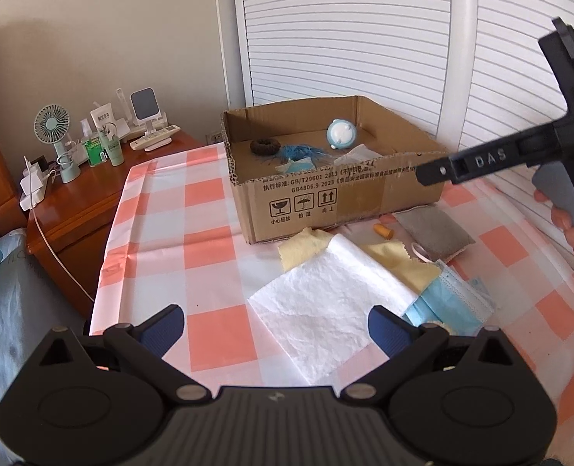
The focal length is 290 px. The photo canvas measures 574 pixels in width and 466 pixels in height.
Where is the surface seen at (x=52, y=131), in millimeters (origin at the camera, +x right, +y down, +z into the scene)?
(-581, -261, 506)

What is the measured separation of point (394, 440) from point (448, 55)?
573 millimetres

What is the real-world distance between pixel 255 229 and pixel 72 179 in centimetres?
61.5

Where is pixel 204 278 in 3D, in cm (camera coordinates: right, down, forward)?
(-8.2, 4.5, 27.5)

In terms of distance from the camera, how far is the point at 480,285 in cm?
23.8

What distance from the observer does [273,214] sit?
0.922 feet

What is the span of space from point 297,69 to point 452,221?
68.0 cm

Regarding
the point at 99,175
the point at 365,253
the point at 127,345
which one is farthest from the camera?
the point at 99,175

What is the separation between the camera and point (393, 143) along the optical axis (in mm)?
414

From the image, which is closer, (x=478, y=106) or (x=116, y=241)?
(x=116, y=241)

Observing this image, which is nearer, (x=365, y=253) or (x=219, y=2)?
(x=365, y=253)

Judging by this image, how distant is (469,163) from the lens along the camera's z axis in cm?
15.9

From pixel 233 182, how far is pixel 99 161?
1.943ft

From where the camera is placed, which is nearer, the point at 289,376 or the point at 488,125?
the point at 289,376

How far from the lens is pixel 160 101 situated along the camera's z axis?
33.20 inches

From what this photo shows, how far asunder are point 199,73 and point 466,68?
2.785 feet

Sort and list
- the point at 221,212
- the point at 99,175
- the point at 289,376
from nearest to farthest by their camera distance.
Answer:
the point at 289,376
the point at 221,212
the point at 99,175

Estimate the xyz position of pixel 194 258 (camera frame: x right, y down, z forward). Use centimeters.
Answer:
(-9.8, 2.7, 29.5)

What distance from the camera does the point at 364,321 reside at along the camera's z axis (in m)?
0.221

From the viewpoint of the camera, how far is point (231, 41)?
85.9 cm

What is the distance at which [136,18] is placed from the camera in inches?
24.44

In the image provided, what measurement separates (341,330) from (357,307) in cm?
2.6

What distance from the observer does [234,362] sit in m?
0.210
